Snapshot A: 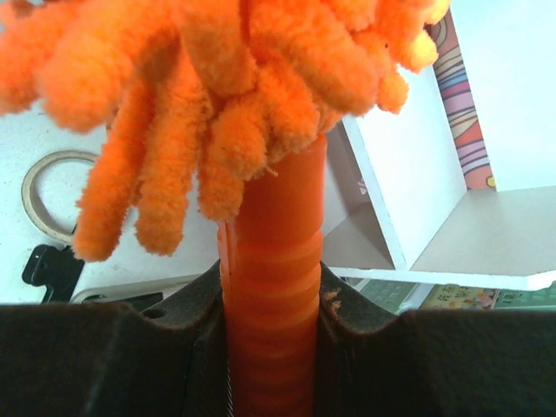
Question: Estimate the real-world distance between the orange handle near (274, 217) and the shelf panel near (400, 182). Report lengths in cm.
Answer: 21.7

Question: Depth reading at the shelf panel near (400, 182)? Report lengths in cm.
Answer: 26.2

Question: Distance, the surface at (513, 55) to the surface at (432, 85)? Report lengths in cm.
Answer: 6.4

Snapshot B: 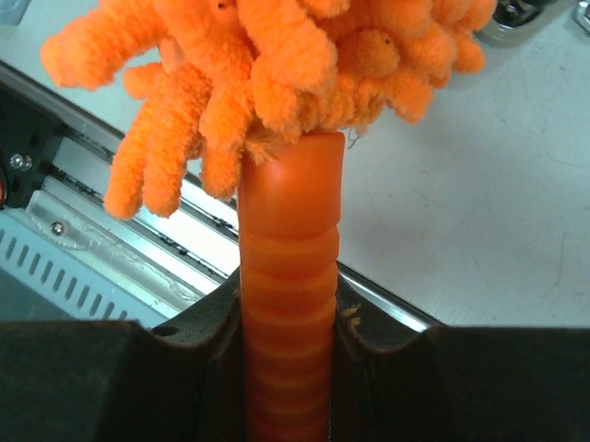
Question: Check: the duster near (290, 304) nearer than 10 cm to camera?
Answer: yes

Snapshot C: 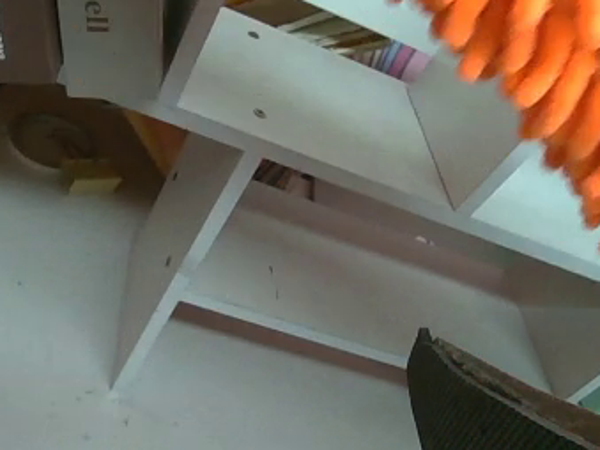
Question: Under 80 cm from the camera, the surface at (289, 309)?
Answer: yes

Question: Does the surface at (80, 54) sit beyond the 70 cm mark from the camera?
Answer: no

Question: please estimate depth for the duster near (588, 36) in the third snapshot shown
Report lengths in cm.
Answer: 17.5

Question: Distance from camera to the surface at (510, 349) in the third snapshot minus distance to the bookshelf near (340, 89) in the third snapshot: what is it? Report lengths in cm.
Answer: 11.5

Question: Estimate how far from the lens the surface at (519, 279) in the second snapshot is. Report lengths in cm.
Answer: 20.6

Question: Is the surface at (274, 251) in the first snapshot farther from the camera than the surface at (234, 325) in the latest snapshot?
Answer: no

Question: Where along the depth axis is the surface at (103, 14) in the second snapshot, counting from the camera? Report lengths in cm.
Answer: 6.1

